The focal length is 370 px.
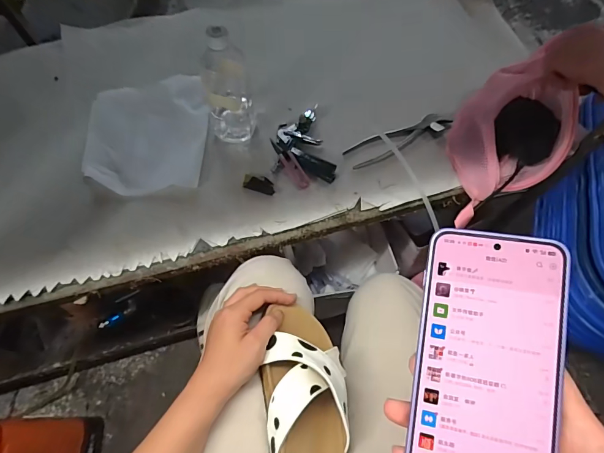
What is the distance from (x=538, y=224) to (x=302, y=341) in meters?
0.77

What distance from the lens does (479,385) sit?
0.22 metres

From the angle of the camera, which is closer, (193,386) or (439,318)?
(439,318)

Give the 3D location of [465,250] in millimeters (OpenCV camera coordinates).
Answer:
(103, 15, 234)

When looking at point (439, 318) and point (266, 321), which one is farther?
point (266, 321)

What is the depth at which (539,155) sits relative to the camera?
57.2 cm

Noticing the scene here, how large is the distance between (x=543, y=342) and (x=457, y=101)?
1.833 feet

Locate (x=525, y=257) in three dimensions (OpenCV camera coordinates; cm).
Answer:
(13.6, 1.9, 22.5)

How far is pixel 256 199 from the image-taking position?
56.6 cm

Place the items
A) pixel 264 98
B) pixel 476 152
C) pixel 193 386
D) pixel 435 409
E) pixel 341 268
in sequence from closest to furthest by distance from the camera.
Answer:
pixel 435 409 → pixel 193 386 → pixel 476 152 → pixel 264 98 → pixel 341 268

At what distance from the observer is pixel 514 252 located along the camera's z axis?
22.7 centimetres

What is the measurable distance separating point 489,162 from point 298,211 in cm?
29.9

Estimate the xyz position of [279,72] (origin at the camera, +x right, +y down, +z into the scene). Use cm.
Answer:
(-3.9, -27.0, 65.1)

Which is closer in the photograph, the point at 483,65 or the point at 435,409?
the point at 435,409

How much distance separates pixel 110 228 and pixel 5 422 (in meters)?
0.35

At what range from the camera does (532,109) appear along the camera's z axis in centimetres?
56.0

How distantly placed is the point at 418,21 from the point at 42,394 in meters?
1.16

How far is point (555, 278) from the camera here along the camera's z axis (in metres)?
0.22

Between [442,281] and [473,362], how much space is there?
0.163ft

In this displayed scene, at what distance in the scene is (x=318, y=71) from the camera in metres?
0.67

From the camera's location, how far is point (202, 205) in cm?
56.4

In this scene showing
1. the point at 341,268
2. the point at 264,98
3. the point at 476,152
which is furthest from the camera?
the point at 341,268

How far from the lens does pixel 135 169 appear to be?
0.58m
